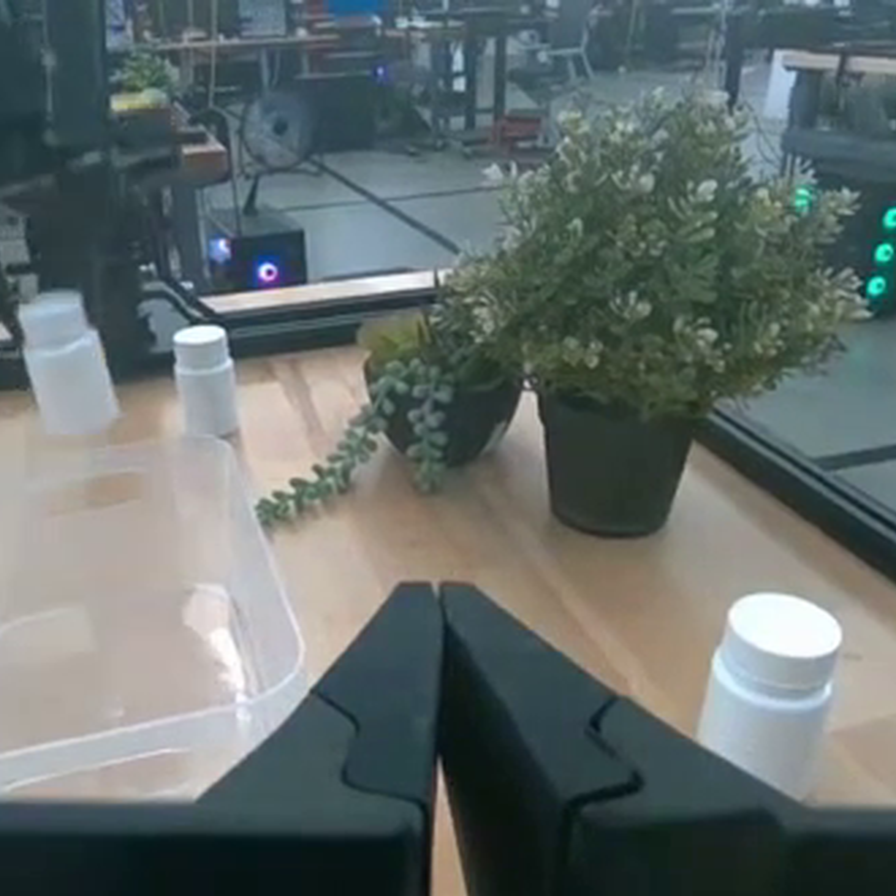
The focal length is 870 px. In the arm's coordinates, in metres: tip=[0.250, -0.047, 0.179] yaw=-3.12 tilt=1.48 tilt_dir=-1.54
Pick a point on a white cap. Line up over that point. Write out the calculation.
White cap: pixel (783, 633)
Where the gripper would land: below the picture
Offset right in the picture ≈ 0.130 m
Offset up in the picture ≈ 0.149 m
Picture right, in the arm's axes = (cos(yaw), sin(yaw)) = (cos(-3.12), sin(-3.12)) = (-1.000, -0.022)
Picture up, in the arm's axes = (-sin(yaw), cos(yaw)) = (0.022, -1.000)
Move = offset right * picture right + offset up * picture up = 0.130 * (-1.000, -0.022) + 0.149 * (0.022, -1.000) = (-0.127, -0.152) m
Goal = tip + move = (0.250, -0.047) + (-0.127, -0.152) = (0.123, -0.199) m
Distance to move = sqrt((-0.127)^2 + (-0.152)^2) = 0.198 m
Lined up before the move (within 0.02 m)? 0.198 >= 0.02, so no
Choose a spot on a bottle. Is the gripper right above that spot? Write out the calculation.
Bottle: pixel (769, 688)
Where the gripper would land: below the picture
Offset right in the picture ≈ 0.126 m
Offset up in the picture ≈ 0.142 m
Picture right, in the arm's axes = (cos(yaw), sin(yaw)) = (cos(-3.12), sin(-3.12)) = (-1.000, -0.022)
Picture up, in the arm's axes = (-sin(yaw), cos(yaw)) = (0.022, -1.000)
Move = offset right * picture right + offset up * picture up = 0.126 * (-1.000, -0.022) + 0.142 * (0.022, -1.000) = (-0.123, -0.145) m
Goal = tip + move = (0.250, -0.047) + (-0.123, -0.145) = (0.127, -0.192) m
Distance to move = sqrt((-0.123)^2 + (-0.145)^2) = 0.190 m
Lined up (within 0.02 m)? 0.190 >= 0.02, so no
